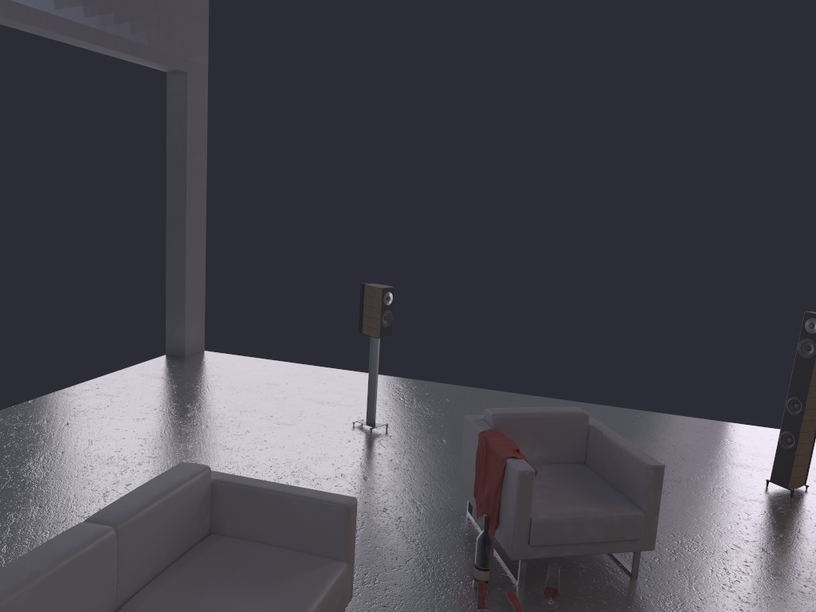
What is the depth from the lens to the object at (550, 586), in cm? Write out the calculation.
Edge pixels: (554, 563), (550, 609)
Real size parallel to the image plane ≈ 25.9 cm
Size in pixels = sqrt((554 - 550)^2 + (609 - 563)^2) = 46 px
Focal length ≈ 710 px
Distance from the camera = focal length * real size / size in pixels = 710 * 25.9 / 46 = 399.8 cm
